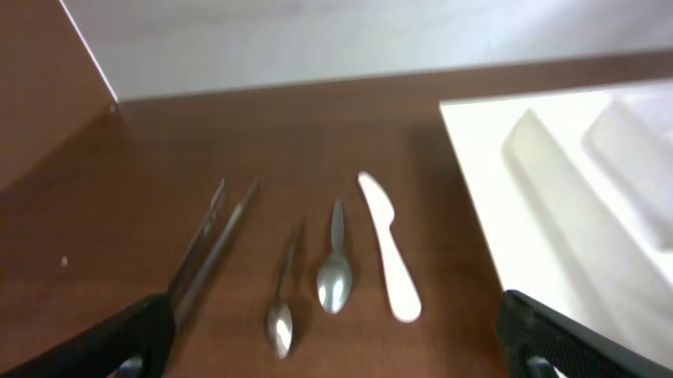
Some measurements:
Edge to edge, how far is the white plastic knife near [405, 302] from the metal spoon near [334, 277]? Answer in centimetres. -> ~2.5 cm.
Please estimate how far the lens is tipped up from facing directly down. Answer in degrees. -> ~50°.
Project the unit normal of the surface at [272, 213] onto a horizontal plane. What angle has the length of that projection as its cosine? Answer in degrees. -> ~90°.
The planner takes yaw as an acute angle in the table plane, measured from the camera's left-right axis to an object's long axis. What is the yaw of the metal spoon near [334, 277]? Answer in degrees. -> ~82°.
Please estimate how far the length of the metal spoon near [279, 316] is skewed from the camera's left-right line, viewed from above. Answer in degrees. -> ~90°.
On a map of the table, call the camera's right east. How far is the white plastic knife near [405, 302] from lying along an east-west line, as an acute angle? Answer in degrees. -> ~84°.
